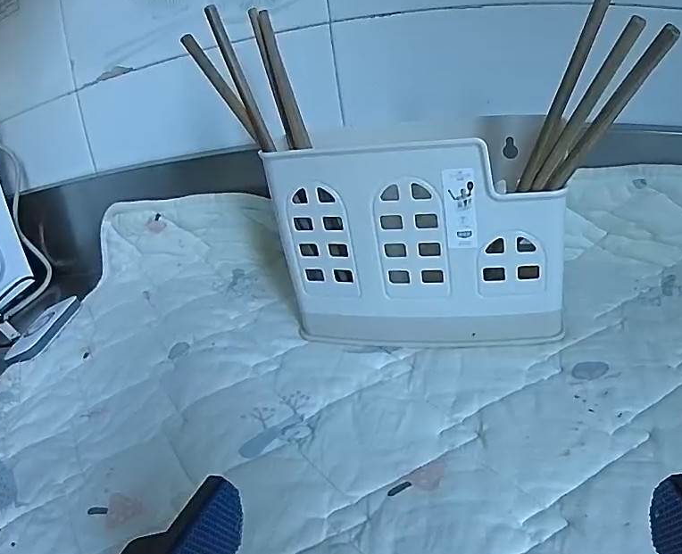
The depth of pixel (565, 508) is 22.6 cm.
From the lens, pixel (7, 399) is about 40.9 cm away.
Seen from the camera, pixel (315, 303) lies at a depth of 39.3 cm.
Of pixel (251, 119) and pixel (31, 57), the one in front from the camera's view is pixel (251, 119).
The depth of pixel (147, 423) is 35.1 cm.
